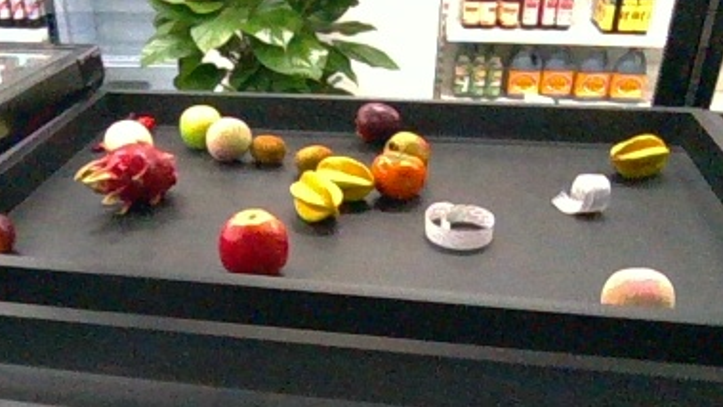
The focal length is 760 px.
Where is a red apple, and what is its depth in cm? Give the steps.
Pixel: (254, 243)
Endpoints: (220, 241), (287, 241)
Apparent span = 287 − 220 = 67 px
Physical span ≈ 8.7 cm
Distance from the camera = focal length × physical span / apparent span = 760 × 8.7 / 67 = 98.7 cm
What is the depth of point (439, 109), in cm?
144.8
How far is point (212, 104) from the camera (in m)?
1.545
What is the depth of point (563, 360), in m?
0.742
